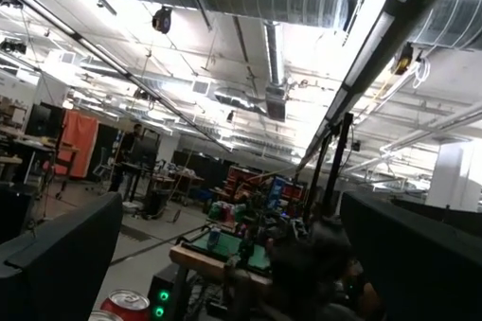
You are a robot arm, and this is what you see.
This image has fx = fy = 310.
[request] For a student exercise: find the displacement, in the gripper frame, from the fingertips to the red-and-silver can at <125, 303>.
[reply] left by 4.5 inches, then down by 10.0 inches, then forward by 7.9 inches
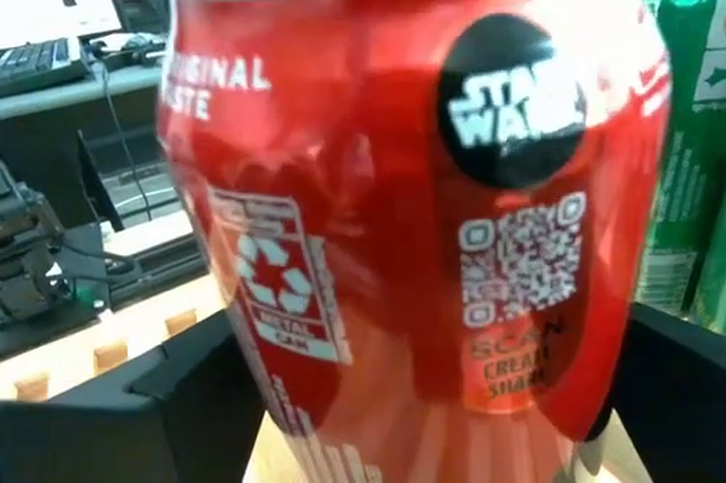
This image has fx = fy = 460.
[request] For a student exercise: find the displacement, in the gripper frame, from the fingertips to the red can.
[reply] left by 0.4 inches, then up by 2.0 inches, then back by 1.9 inches
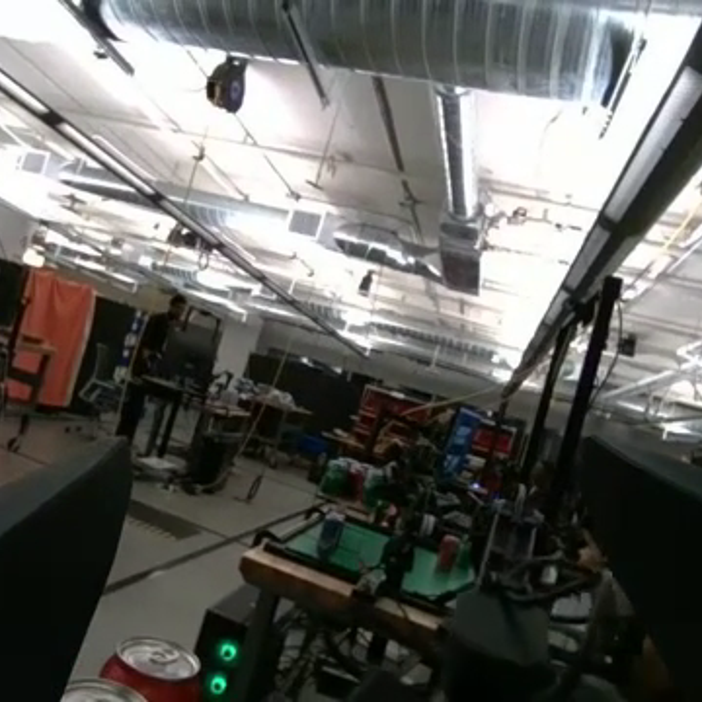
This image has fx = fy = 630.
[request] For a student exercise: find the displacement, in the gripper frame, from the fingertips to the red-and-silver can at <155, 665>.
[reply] left by 4.1 inches, then down by 10.1 inches, then forward by 8.0 inches
